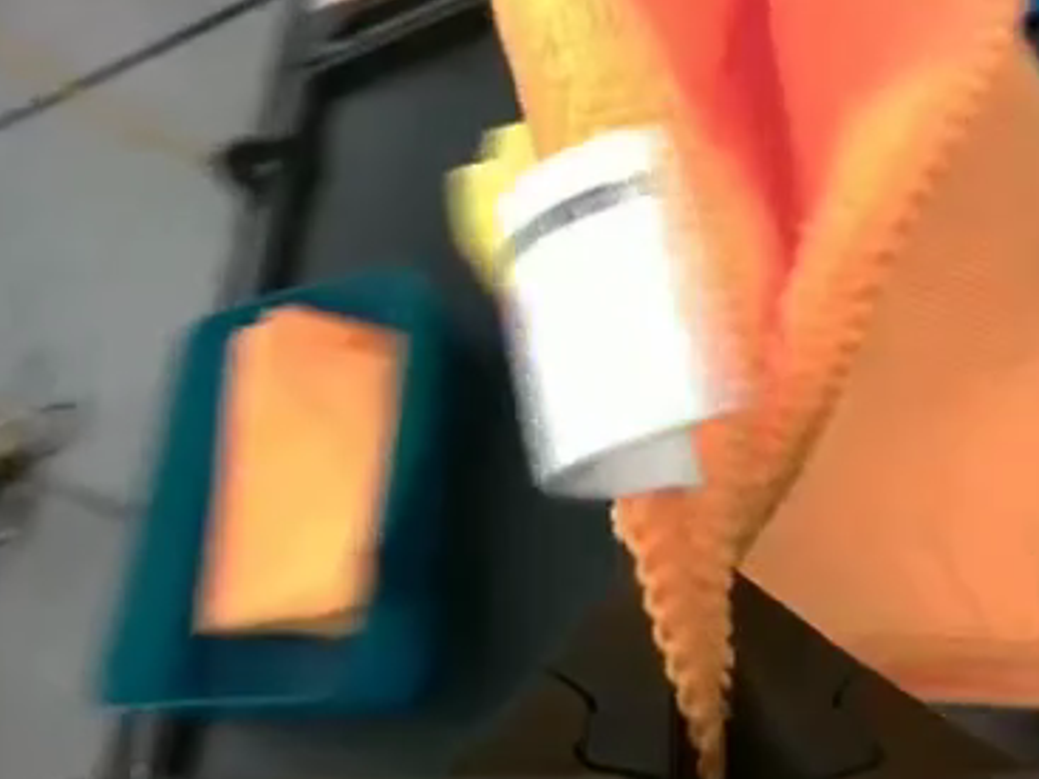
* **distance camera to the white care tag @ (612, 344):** 0.083 metres.
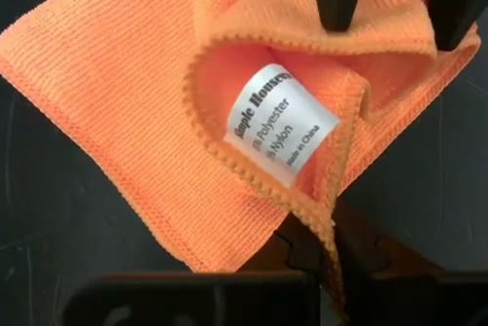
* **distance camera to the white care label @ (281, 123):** 0.086 metres.
